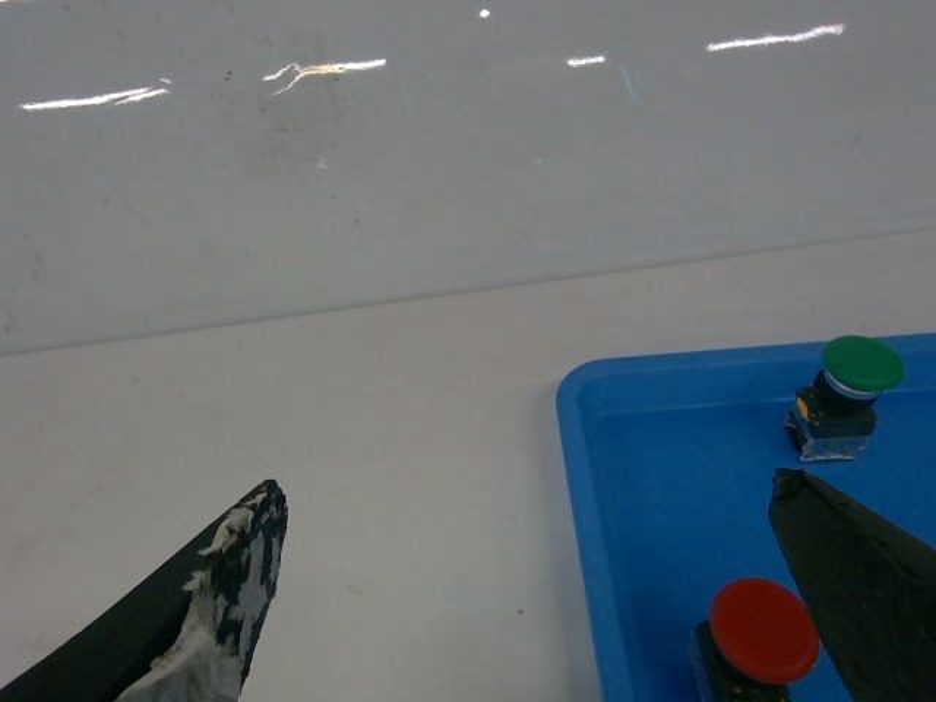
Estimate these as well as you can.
dist the red button at <765, 632> to the shallow blue tray at <674, 439>?

About 16.0 centimeters

camera to the shallow blue tray distance pls

About 36.6 centimeters

which is deeper the red button at <765, 632> or the green button at <863, 364>

The green button

